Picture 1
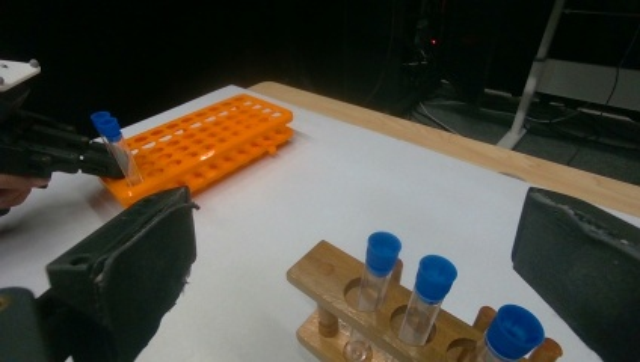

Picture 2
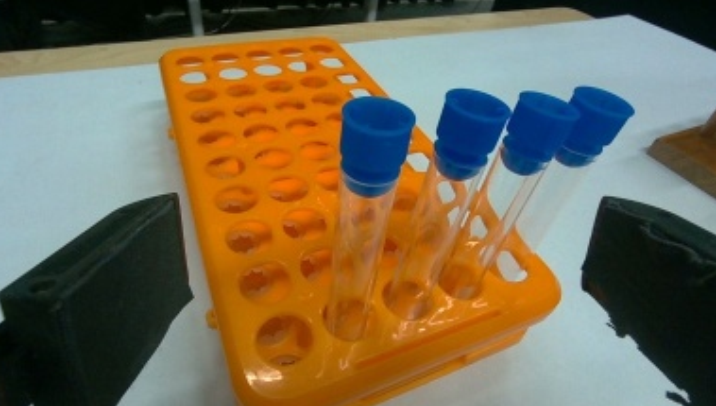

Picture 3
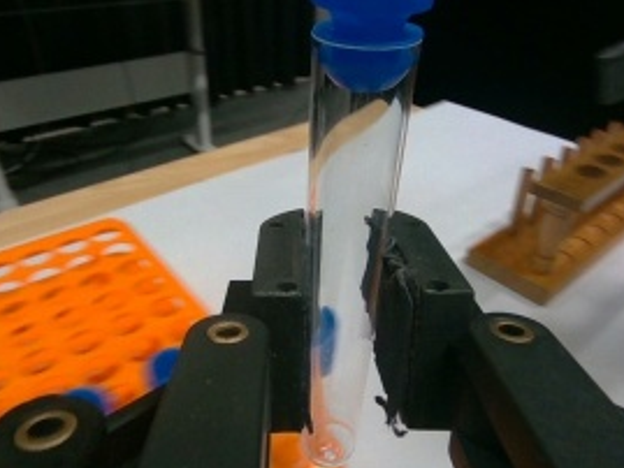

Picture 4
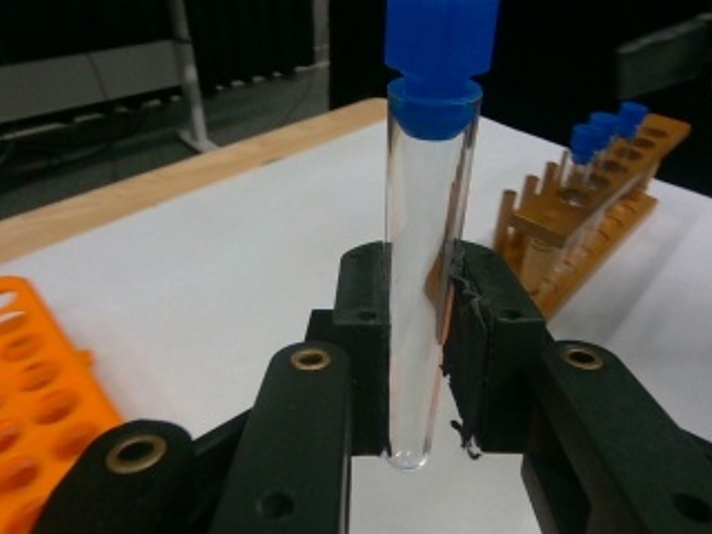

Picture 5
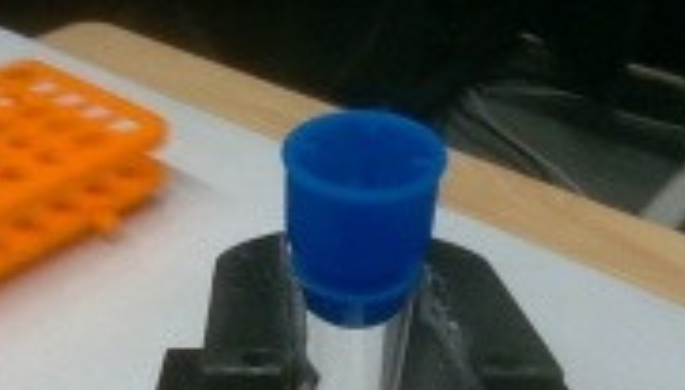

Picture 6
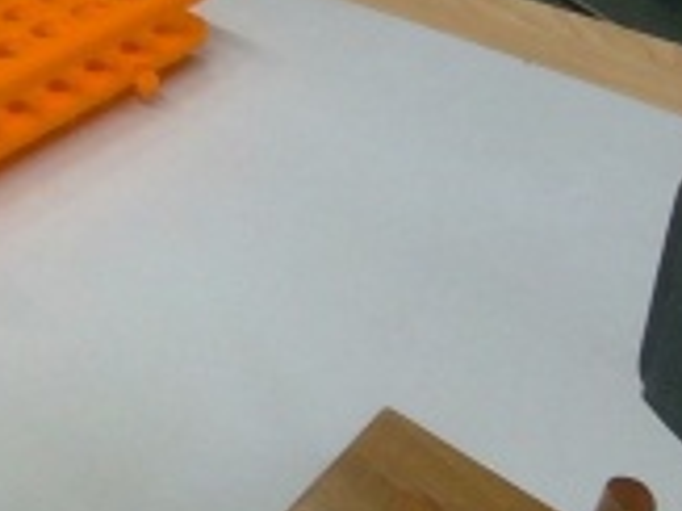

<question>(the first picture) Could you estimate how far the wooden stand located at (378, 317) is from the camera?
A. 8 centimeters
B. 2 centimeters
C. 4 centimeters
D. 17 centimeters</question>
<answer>D.</answer>
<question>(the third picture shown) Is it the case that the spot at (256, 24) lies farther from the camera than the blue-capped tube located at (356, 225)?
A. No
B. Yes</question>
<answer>B.</answer>
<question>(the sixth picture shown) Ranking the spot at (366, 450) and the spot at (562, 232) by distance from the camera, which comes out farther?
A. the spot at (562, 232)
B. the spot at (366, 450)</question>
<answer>A.</answer>
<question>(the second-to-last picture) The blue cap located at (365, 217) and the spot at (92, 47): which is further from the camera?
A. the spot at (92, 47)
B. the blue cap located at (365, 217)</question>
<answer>A.</answer>
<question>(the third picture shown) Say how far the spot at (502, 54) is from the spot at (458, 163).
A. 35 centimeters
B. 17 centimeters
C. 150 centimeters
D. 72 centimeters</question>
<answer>D.</answer>
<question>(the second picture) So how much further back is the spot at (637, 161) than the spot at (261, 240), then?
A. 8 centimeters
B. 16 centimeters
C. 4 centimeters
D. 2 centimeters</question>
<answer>B.</answer>
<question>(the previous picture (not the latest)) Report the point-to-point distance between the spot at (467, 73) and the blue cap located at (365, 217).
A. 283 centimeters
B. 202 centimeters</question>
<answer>B.</answer>
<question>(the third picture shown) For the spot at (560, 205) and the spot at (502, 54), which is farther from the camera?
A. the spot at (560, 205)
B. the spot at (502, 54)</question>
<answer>B.</answer>
